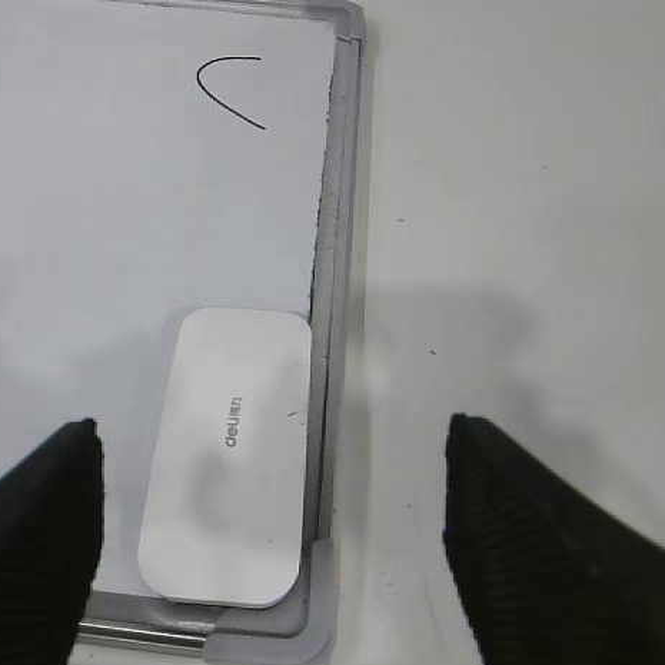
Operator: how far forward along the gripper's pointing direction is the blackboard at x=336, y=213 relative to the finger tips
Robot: Approx. 29.4 centimeters.
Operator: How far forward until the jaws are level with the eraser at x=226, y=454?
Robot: Approx. 13.1 centimeters.
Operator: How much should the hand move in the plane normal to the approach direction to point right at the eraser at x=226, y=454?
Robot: 1.6 centimeters left, 9.1 centimeters down.
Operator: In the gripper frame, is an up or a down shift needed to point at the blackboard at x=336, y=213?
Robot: Down.
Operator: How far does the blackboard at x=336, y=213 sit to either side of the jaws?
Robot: 4.3 centimeters right.
